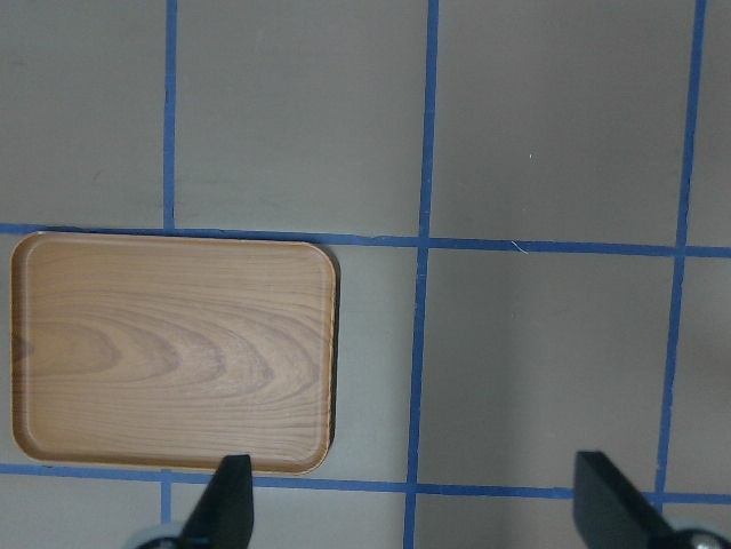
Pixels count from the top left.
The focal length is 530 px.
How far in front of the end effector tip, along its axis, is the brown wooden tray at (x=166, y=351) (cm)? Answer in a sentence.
The approach-axis offset between the TCP and the brown wooden tray at (x=166, y=351) is 34.8 cm.

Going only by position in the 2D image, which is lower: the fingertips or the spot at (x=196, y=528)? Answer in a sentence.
The spot at (x=196, y=528) is lower in the 2D image.

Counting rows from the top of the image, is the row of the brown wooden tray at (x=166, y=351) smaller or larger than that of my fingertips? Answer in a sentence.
The row number is smaller for the brown wooden tray at (x=166, y=351).

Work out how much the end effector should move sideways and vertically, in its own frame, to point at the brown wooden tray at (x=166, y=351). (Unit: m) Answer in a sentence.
The in-plane displacement from the gripper axis to the brown wooden tray at (x=166, y=351) amounts to 0.211 m left and 0.055 m down.

